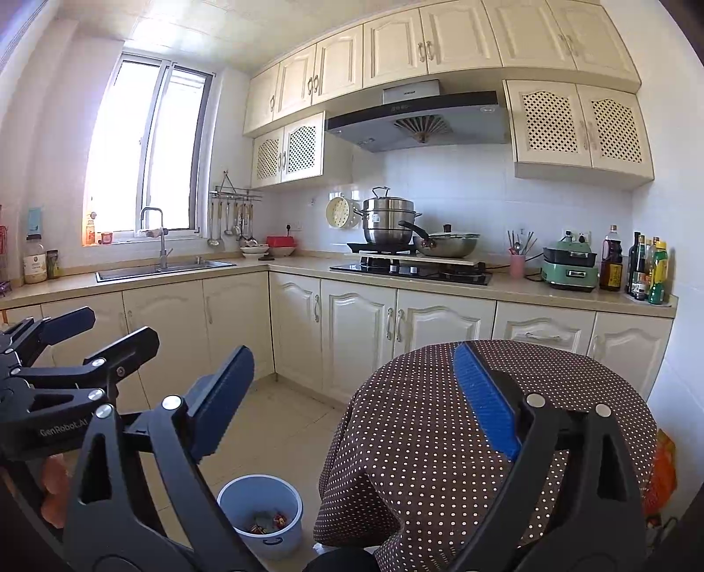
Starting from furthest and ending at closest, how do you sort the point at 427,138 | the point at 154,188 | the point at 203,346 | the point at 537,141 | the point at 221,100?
1. the point at 221,100
2. the point at 154,188
3. the point at 427,138
4. the point at 203,346
5. the point at 537,141

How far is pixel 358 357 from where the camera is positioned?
4.152ft

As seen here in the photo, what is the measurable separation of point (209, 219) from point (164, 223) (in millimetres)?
348

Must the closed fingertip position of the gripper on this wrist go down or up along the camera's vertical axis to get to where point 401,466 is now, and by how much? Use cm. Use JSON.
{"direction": "down", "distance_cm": 19.5}

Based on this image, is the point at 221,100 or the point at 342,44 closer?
the point at 342,44

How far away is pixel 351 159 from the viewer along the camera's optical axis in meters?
1.83

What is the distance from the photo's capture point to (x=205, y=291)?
121.5cm

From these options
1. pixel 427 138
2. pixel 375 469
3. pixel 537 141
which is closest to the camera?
pixel 375 469

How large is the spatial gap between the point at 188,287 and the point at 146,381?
52.6cm

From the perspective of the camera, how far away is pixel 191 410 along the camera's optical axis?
72 millimetres

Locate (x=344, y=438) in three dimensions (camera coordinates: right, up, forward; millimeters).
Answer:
(-13, -247, 347)

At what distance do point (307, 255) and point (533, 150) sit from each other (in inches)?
68.01

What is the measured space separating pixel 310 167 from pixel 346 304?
946mm

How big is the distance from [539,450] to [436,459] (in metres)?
0.28

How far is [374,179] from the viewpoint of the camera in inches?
69.40

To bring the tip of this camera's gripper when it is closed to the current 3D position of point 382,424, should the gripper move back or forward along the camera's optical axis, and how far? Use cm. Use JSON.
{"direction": "forward", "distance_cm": 21.3}

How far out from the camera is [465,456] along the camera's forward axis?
260 millimetres

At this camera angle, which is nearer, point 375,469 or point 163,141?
point 375,469

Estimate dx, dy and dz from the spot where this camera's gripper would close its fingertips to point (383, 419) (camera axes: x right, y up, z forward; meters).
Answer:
(0.043, -0.182, 0.227)

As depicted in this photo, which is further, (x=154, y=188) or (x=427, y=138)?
(x=154, y=188)

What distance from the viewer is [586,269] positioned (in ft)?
2.52

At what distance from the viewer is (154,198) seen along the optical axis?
1.46 meters

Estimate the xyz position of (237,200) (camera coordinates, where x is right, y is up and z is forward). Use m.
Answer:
(-0.900, 0.547, 1.930)

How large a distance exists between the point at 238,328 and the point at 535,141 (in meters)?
1.79

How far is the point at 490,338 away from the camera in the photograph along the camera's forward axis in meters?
0.91

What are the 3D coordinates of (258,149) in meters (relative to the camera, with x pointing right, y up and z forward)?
(-0.766, 0.986, 1.950)

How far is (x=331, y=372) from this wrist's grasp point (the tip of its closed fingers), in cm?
135.4
